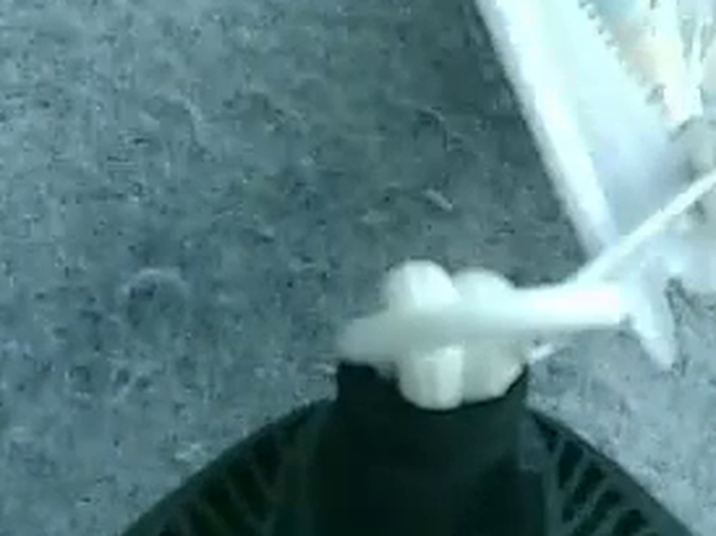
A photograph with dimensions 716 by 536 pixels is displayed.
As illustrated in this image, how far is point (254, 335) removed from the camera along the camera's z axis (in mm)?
262

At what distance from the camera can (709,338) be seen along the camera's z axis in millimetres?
273

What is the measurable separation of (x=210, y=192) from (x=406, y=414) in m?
0.176

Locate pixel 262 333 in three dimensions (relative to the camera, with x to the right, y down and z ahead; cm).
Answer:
(-2.1, 1.4, 26.2)

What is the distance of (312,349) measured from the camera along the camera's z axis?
262mm

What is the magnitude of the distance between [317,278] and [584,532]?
0.559 ft

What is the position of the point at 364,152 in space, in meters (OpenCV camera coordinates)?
(0.002, -0.028, 0.284)

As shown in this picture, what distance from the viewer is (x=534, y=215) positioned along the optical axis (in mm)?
282

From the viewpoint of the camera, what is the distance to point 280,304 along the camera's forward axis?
0.871 feet

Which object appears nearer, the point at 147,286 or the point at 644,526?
the point at 644,526

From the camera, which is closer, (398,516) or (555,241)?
(398,516)

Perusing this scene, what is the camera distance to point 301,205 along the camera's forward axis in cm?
27.7

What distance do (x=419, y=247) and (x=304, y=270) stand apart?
0.027 metres

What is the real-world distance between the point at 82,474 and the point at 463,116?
123 mm

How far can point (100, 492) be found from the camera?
244mm

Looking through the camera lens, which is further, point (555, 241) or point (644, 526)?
point (555, 241)

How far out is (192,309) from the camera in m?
0.263

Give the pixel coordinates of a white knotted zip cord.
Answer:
(448,322)
